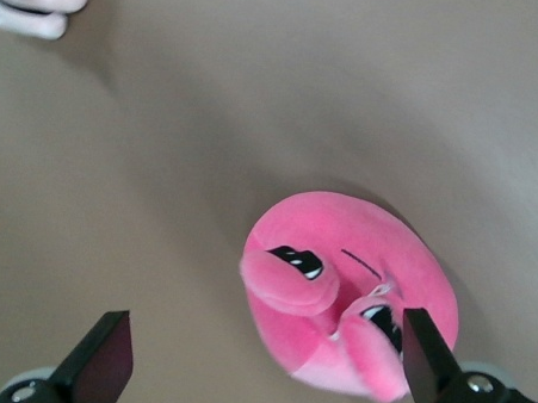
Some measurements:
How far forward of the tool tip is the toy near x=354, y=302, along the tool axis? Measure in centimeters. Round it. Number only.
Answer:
12
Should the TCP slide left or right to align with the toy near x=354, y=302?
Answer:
right
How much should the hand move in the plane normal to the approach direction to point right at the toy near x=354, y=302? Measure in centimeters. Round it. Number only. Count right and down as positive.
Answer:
5, 5
